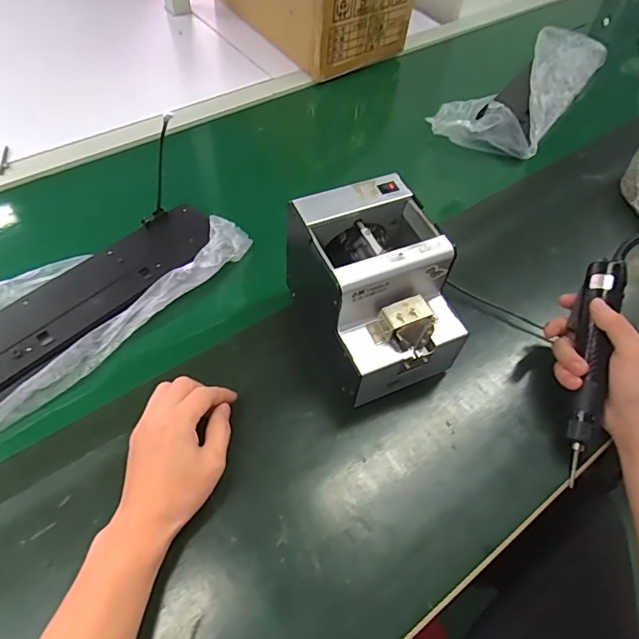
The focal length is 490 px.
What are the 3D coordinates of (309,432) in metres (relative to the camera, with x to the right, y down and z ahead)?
(-0.010, 0.118, 0.513)

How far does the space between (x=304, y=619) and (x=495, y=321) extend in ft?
1.26

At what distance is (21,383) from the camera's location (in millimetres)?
497

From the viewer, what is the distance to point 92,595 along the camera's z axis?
0.36 metres

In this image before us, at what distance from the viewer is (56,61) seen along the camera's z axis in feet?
3.16

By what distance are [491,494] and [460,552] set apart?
65 mm

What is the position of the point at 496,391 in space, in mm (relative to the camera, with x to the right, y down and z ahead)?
(195, 80, 542)

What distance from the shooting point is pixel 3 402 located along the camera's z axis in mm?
490

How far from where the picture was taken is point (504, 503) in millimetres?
478

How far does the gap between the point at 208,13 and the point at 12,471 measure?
0.94 m

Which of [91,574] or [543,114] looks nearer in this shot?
[91,574]

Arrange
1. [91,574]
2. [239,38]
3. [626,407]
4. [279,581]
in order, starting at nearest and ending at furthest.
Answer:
1. [91,574]
2. [279,581]
3. [626,407]
4. [239,38]

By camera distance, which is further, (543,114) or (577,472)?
(543,114)

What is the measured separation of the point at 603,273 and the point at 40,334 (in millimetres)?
615

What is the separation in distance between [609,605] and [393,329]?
0.43 meters

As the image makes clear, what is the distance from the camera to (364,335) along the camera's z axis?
487 millimetres

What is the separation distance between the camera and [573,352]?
1.656 ft

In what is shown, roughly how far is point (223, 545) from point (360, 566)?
0.12m

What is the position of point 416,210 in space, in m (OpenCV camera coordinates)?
(0.099, -0.111, 0.502)

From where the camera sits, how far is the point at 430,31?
1.07 meters

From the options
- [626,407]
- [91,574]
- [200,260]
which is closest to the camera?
[91,574]

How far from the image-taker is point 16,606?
0.41 meters

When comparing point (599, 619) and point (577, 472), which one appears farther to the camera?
point (599, 619)
